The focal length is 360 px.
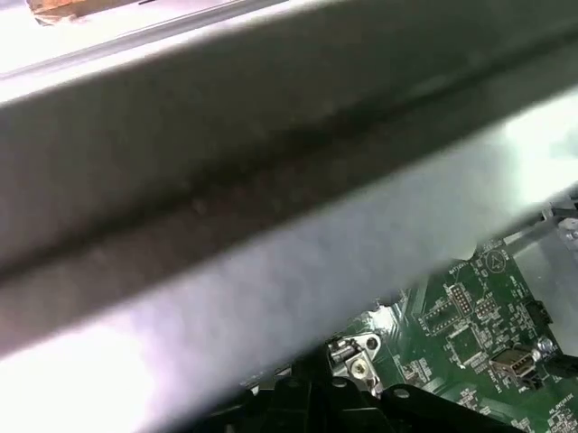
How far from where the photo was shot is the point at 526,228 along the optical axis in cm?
22.2

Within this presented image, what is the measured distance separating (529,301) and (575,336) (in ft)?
0.16

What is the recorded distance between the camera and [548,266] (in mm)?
219

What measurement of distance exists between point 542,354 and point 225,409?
0.630 ft

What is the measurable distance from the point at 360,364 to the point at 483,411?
73 mm

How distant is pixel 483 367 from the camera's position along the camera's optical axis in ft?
0.60

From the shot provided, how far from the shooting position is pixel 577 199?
0.714ft

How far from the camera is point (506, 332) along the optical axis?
0.19 metres

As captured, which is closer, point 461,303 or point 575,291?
point 461,303

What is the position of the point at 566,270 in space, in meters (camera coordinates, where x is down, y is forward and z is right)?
(0.031, 0.221, 0.174)

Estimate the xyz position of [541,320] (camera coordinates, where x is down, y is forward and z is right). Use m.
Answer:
(0.054, 0.191, 0.137)

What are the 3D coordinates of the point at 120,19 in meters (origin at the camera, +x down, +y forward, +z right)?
(-0.114, 0.200, -0.095)

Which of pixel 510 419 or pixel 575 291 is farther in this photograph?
pixel 575 291

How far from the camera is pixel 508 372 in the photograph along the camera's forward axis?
0.600ft

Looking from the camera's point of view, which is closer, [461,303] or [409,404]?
[409,404]

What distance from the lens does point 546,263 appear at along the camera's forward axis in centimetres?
21.9

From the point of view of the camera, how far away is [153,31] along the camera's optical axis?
20.4 cm

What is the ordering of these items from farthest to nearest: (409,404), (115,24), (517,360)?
1. (115,24)
2. (517,360)
3. (409,404)

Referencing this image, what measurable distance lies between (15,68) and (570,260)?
33.9 centimetres

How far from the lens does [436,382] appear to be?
17.8cm

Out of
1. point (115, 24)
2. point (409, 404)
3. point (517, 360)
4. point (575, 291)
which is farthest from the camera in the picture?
point (575, 291)

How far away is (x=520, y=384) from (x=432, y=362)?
0.05 meters

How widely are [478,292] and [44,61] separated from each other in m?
0.26
